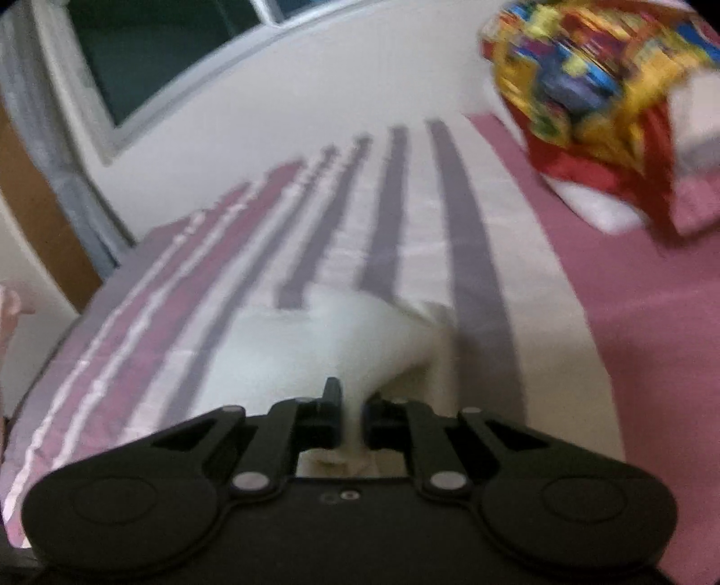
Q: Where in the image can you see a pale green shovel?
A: I don't see a pale green shovel.
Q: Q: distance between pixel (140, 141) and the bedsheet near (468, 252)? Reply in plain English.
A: ~126.3 centimeters
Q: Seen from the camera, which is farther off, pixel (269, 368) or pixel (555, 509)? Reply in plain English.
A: pixel (269, 368)
